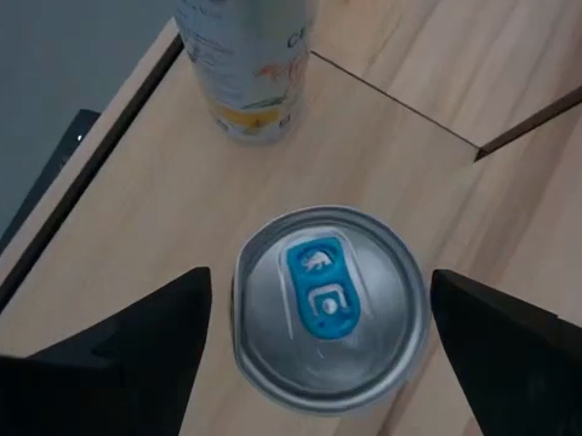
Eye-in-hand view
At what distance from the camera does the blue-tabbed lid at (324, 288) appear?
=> 3.8 inches or so.
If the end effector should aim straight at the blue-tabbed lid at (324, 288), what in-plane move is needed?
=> That's 0.1 inches left and 0.3 inches up.
